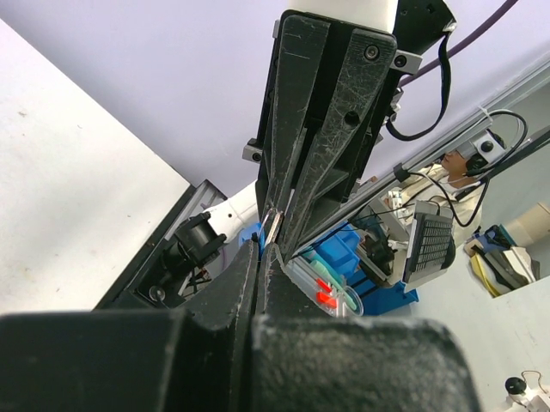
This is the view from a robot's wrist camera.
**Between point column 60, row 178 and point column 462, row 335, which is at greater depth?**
Point column 462, row 335

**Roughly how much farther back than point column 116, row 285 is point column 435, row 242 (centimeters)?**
21.3 centimetres

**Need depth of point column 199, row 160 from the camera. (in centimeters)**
86.1 centimetres

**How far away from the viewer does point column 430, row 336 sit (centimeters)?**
3.2 centimetres

